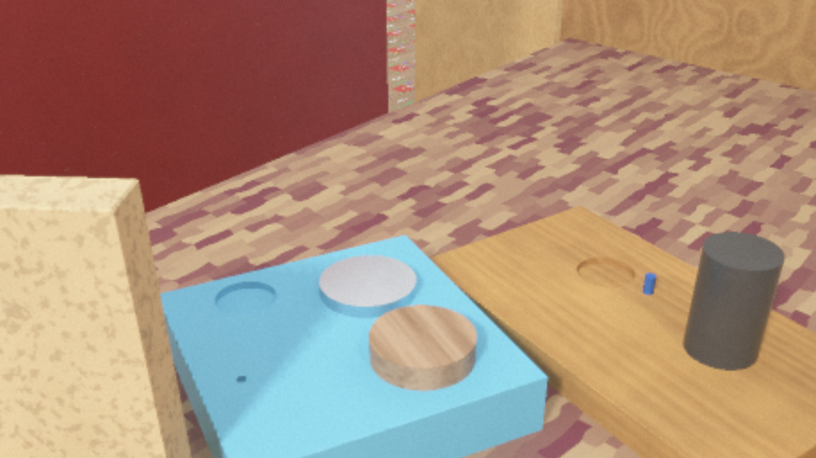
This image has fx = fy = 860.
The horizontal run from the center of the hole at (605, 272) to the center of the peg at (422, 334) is 0.141 m.
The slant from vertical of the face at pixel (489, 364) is 90°.
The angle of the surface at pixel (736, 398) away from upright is 90°.
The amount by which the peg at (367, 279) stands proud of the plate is 0.007 m.
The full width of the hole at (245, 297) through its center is 0.031 m.
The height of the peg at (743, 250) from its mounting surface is 0.055 m.
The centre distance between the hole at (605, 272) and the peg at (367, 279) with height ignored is 0.136 m.
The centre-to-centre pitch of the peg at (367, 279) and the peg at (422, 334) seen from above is 0.062 m.
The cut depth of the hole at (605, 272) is 0.004 m.
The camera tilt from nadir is 61°.
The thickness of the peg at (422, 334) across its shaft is 0.048 m.
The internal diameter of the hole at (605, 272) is 0.032 m.
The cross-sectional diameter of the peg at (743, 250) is 0.035 m.
